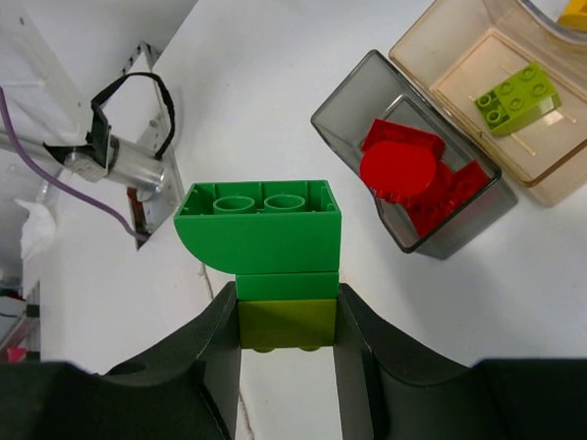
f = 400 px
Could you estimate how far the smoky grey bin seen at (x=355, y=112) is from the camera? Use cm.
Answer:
37.2 cm
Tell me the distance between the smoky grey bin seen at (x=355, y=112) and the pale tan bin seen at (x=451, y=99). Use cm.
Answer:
8.4 cm
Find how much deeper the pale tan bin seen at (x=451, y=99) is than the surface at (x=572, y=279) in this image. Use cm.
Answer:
8.8 cm
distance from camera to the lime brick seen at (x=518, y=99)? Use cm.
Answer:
28.7 cm
